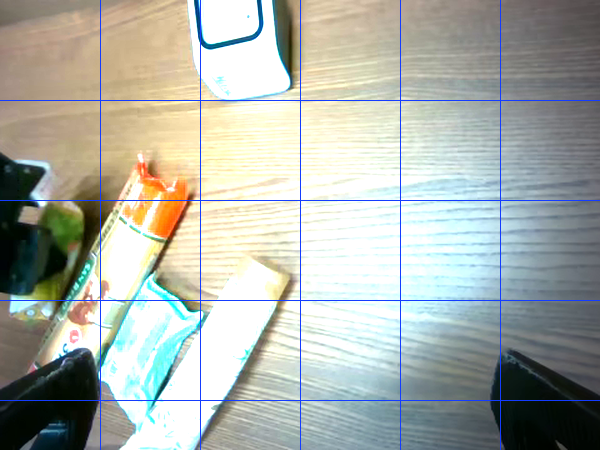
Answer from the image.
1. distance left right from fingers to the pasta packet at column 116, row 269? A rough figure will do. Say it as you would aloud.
left by seventeen centimetres
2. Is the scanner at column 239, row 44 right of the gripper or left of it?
left
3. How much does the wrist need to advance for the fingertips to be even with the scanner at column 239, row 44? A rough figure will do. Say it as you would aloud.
thirty-five centimetres
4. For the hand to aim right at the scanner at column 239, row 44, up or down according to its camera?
up
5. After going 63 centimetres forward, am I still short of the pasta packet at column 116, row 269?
nope
